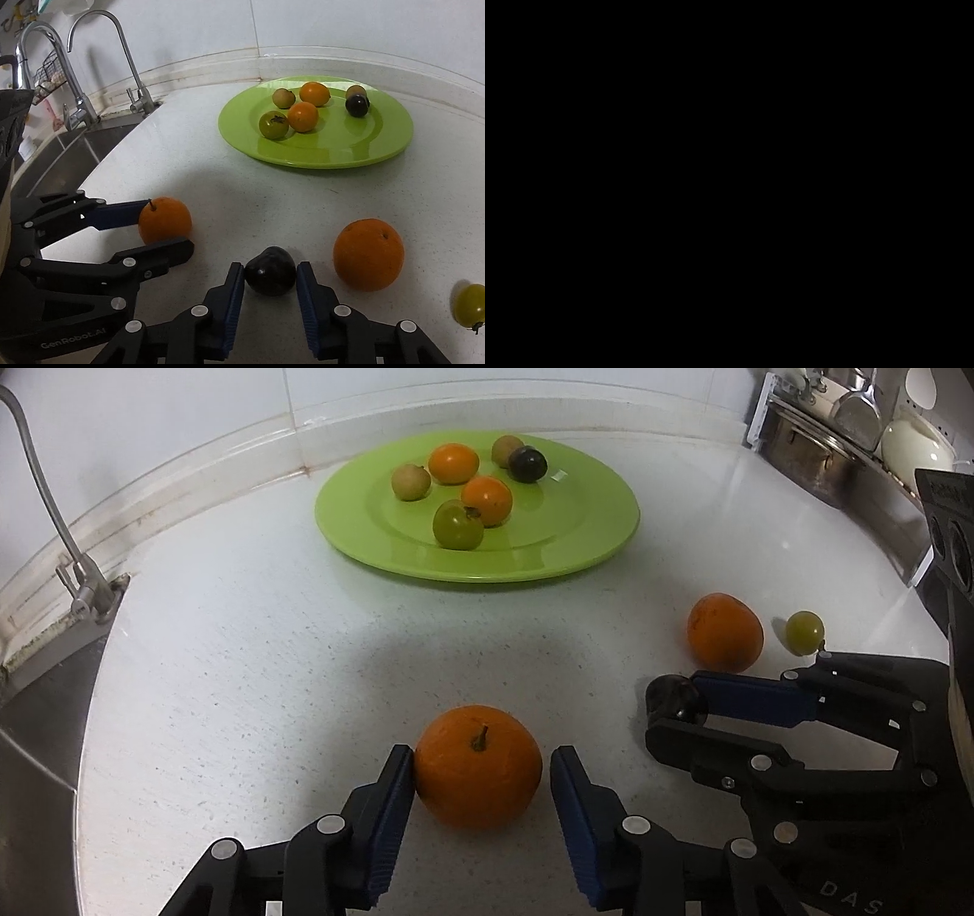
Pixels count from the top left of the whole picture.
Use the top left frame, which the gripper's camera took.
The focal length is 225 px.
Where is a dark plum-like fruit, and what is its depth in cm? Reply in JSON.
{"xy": [272, 275], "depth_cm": 11.1}
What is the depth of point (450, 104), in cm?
26.0
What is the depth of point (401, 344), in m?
0.056
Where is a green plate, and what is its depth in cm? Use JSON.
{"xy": [384, 147], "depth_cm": 17.3}
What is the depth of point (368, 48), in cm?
26.7
